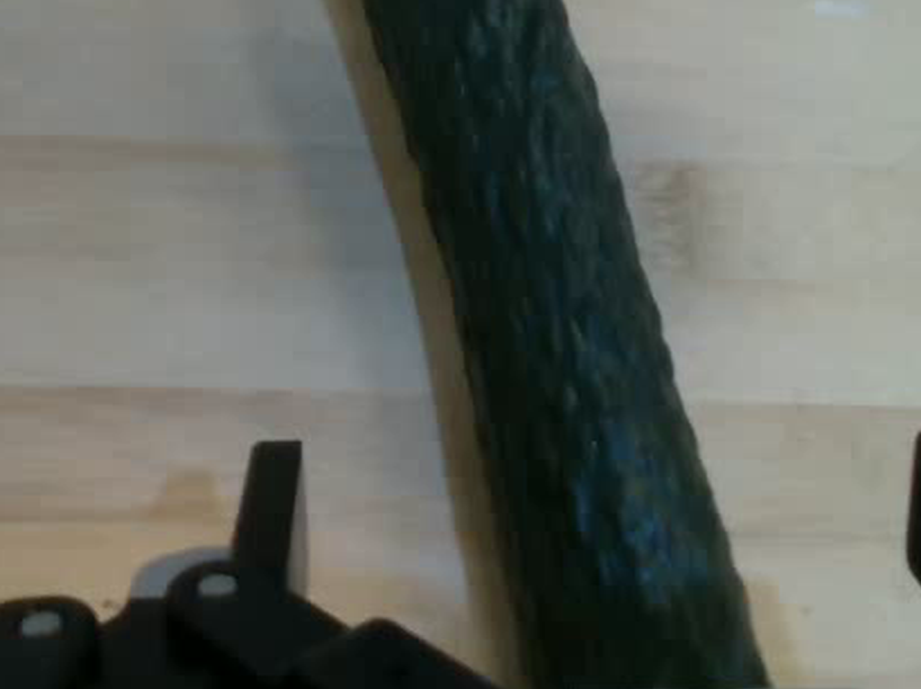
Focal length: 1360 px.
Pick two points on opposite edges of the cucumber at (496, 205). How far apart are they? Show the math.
True size ≈ 3.4 cm
Endpoints: (431, 222), (618, 174)
Size in pixels = sqrt((618 - 431)^2 + (222 - 174)^2) = 193 px
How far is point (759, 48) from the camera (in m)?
0.281
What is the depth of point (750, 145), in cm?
27.5
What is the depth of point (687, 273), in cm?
26.7
